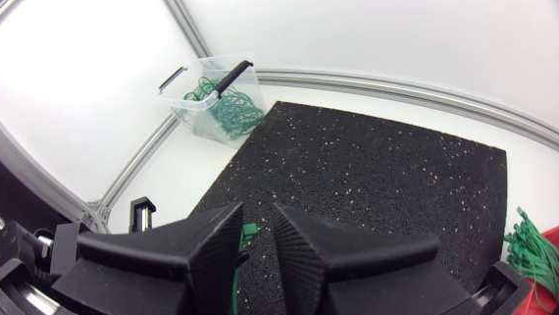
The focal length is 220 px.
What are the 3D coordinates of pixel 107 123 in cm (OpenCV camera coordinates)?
(-55.1, -10.7, 55.5)

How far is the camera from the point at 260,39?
0.615 metres

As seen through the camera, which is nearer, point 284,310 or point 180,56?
point 284,310

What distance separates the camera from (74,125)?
1.505 ft

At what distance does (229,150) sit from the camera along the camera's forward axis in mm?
559

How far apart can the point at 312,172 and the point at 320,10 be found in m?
0.377

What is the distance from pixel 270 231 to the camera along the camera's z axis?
0.378 meters

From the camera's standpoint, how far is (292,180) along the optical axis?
42.9cm

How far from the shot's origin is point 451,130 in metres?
0.378

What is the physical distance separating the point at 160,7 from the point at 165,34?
0.361ft

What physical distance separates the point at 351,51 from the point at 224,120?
35.8 cm

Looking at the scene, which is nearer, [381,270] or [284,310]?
[381,270]

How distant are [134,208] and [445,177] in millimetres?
462

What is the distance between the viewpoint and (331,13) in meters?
0.432

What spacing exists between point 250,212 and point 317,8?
482 millimetres

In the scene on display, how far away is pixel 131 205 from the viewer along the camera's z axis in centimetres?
18.0

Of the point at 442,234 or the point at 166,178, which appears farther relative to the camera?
the point at 166,178

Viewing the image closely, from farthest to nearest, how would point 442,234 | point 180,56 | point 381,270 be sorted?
point 180,56 → point 442,234 → point 381,270

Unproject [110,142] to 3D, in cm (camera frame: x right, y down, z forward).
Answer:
(-55.4, -4.4, 58.0)

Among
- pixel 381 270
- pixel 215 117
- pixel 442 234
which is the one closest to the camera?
pixel 381 270

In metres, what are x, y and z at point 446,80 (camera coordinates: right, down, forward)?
(0.401, -0.173, 0.395)

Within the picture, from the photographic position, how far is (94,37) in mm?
428

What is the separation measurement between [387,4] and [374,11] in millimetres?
38
